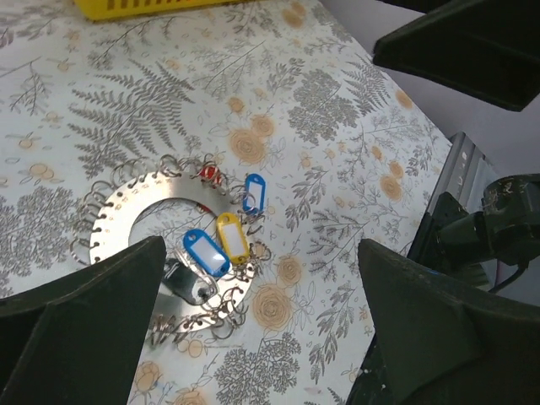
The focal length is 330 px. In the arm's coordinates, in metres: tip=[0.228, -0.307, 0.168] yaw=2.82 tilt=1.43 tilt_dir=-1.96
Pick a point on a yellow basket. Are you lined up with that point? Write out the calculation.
Yellow basket: pixel (105, 13)
Where the gripper would land if lowered straight down: (176, 311)
Gap right in the picture ≈ -0.119 m
Gap up in the picture ≈ 0.268 m
Picture right, in the arm's axes = (cos(yaw), sin(yaw)) = (cos(2.82), sin(2.82)) = (-0.949, 0.316)
Picture up, in the arm's axes = (-sin(yaw), cos(yaw)) = (-0.316, -0.949)
Move = gap right × picture right + gap up × picture up = -0.119 × (-0.949, 0.316) + 0.268 × (-0.316, -0.949) = (0.028, -0.292) m
Target = tip + move = (0.228, -0.307) + (0.028, -0.292) = (0.256, -0.599) m
Length of the move = √(0.028² + (-0.292)²) = 0.293 m
Lined up (within 0.02 m)? 0.293 ≥ 0.02, so no
